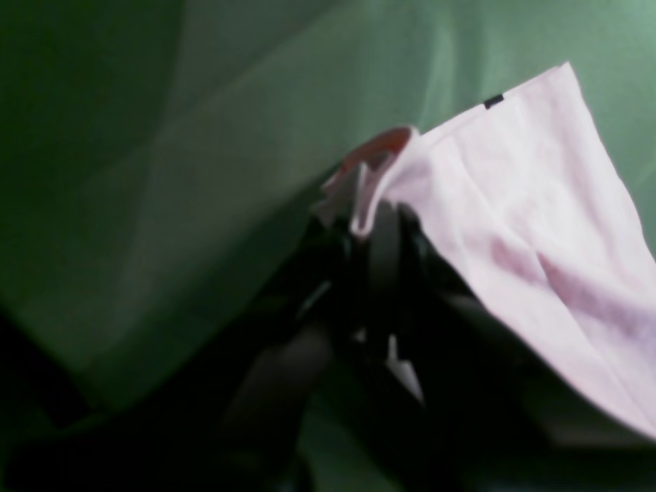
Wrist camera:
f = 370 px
Prompt: Let me know the depth of the spot at column 208, row 192.
Response: 198 millimetres

Prompt: Could you check if the spot at column 527, row 64 is closer to the camera than 100 millimetres?
Response: no

Prompt: Checking: how far is the spot at column 527, row 64 from the spot at column 208, row 192?
Response: 239 millimetres

Prompt: How far off is the spot at column 303, row 42 from whoever took this picture?
Response: 221 millimetres

Prompt: Camera distance of the spot at column 501, row 187?
Response: 237 millimetres

Prompt: What's the spatial distance between the spot at column 303, row 42 and the spot at column 501, row 187?
Response: 153 millimetres

Prompt: Could you check which is nearer to the camera, the spot at column 134, row 311 or the spot at column 480, row 219?
Response: the spot at column 134, row 311

